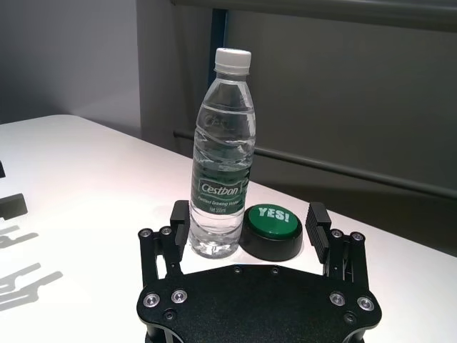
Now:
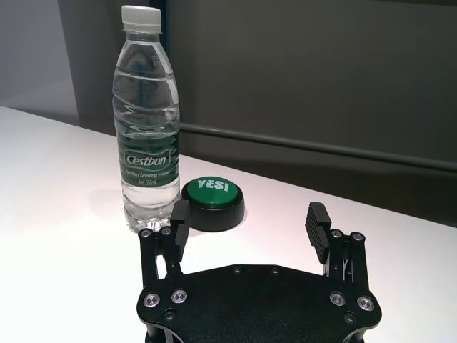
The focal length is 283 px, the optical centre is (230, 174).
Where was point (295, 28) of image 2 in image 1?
[356, 53]
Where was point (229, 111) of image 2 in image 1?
[280, 131]
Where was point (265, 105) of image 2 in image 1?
[317, 127]
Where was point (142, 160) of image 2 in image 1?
[216, 189]
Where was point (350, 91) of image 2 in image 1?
[411, 119]
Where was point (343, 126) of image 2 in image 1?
[400, 155]
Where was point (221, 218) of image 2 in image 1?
[279, 249]
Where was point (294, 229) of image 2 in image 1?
hidden
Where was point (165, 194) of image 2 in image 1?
[231, 222]
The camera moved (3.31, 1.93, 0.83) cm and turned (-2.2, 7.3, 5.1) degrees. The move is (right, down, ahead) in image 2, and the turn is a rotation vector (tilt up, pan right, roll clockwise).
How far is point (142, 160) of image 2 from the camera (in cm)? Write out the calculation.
In image 1: (216, 189)
Lens distortion: small
With the camera's turn undone = (216, 189) rotated by (2.2, -7.3, -5.1) degrees = (180, 181)
Shift in x = 180 − 142 = 38 px
Pixels from centre = 180 − 230 = -50 px
Depth = (focal length × move right − pixels from centre × move ahead) / shift = (283 × 3.31 − (-50) × 0.83) / 38 = (936.73 − (-41.5)) / 38 = 978.23 / 38 = 25.7 cm
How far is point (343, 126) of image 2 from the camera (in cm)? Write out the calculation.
In image 1: (400, 155)
Lens distortion: small
With the camera's turn undone = (400, 155) rotated by (2.2, -7.3, -5.1) degrees = (352, 133)
Shift in x = 352 − 343 = 9 px, too small to triangulate
Estimated depth ≈ 81.0 cm
